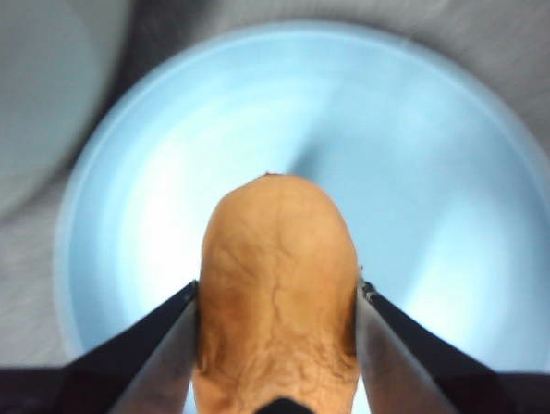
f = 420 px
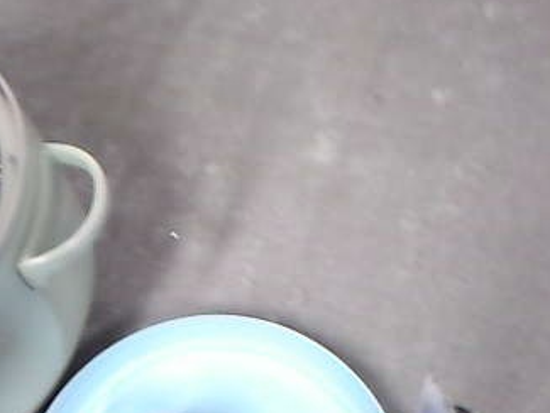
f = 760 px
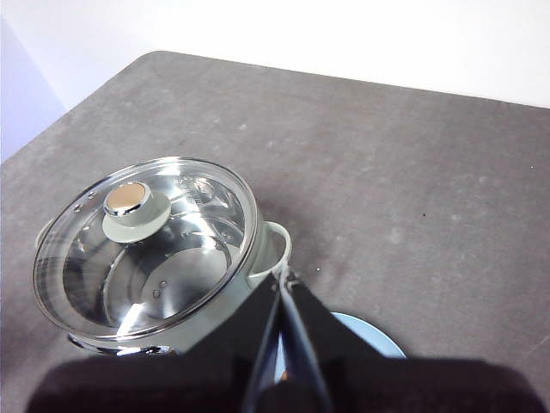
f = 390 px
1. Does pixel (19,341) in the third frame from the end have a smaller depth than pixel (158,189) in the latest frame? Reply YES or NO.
YES.
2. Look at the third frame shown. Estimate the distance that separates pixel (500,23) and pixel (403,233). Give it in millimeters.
366 millimetres.
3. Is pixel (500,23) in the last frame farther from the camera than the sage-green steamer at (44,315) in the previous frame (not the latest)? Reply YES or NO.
YES.
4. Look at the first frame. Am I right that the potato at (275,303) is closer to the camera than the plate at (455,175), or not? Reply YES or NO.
YES.
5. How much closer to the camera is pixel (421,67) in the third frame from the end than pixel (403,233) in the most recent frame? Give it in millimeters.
378 millimetres.
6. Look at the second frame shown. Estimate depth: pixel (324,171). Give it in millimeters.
512 millimetres.
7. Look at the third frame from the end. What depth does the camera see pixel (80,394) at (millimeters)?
62 millimetres.
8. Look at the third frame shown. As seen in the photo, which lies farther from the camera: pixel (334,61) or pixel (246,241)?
Pixel (334,61).
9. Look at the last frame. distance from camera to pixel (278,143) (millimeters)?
701 millimetres.
